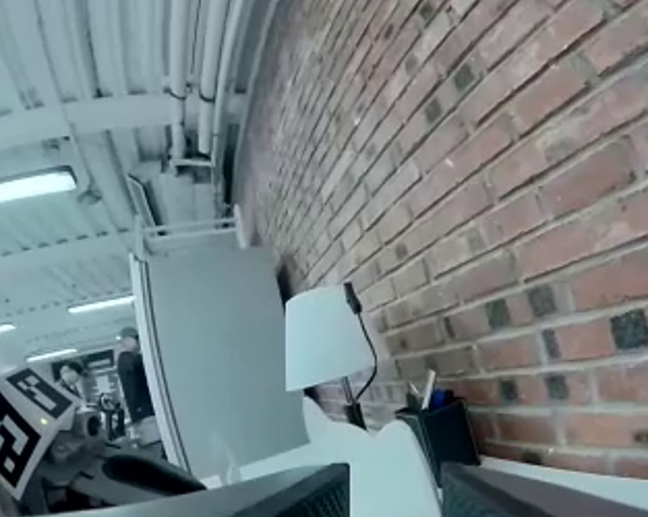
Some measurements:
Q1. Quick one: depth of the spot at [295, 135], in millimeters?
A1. About 1165 millimeters.

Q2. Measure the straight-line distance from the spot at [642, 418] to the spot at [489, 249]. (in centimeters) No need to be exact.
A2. About 30 centimeters, straight-line.

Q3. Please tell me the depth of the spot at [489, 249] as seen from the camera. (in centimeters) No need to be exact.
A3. It's about 41 centimeters away.

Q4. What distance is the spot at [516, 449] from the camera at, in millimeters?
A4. Around 362 millimeters.

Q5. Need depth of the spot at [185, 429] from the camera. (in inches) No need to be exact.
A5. It's about 40 inches away.

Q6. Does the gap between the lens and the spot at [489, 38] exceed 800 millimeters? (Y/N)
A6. N

